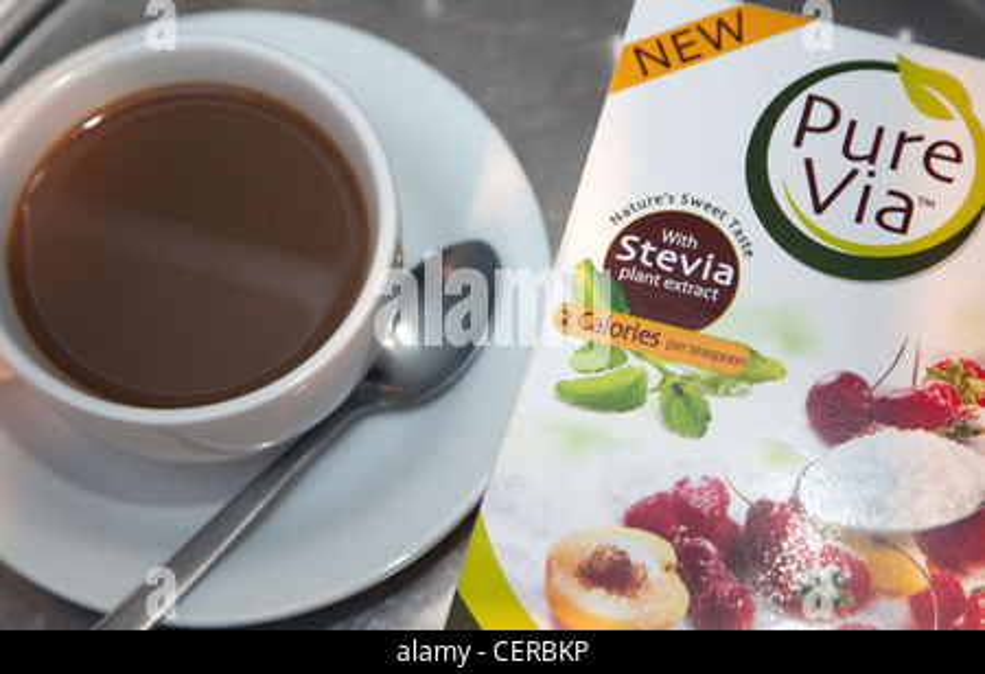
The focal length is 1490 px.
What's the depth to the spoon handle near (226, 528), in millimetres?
Approximately 326 mm.
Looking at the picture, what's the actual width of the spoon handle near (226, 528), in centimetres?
Approximately 0.7 cm.
